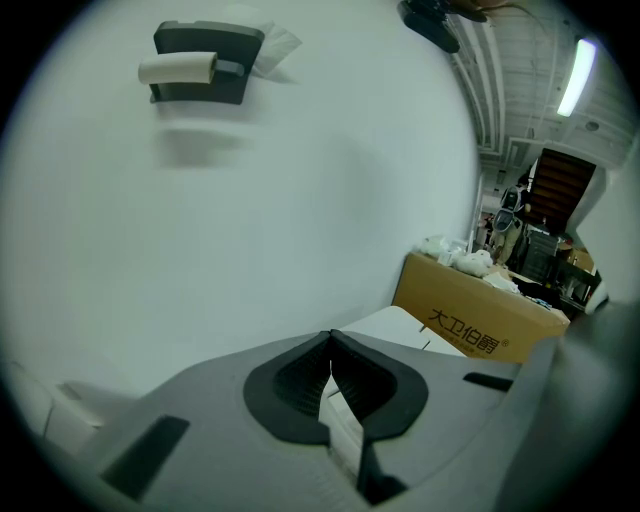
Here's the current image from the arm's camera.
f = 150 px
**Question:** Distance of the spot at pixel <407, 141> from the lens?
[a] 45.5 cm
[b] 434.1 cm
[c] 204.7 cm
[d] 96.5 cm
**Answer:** [a]

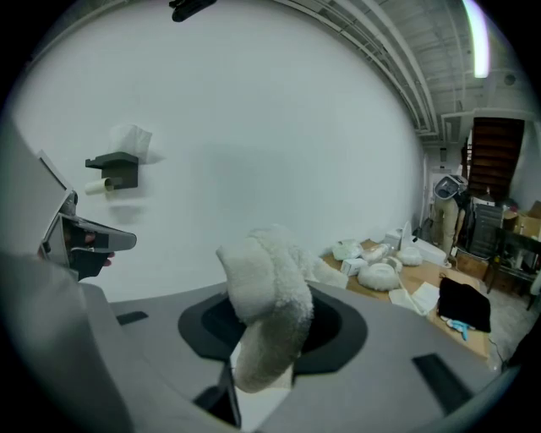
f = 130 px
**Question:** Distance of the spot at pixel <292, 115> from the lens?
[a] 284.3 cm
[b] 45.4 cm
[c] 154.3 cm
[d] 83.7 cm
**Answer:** [b]

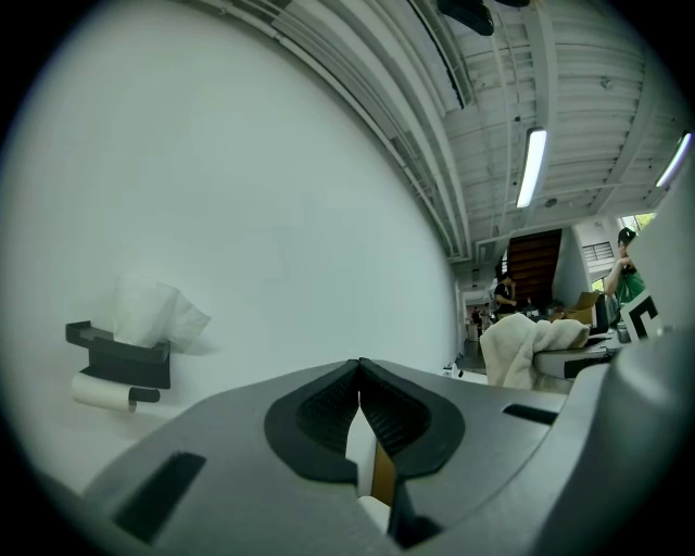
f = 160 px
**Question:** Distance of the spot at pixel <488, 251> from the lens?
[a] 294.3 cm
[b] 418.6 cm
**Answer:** [a]

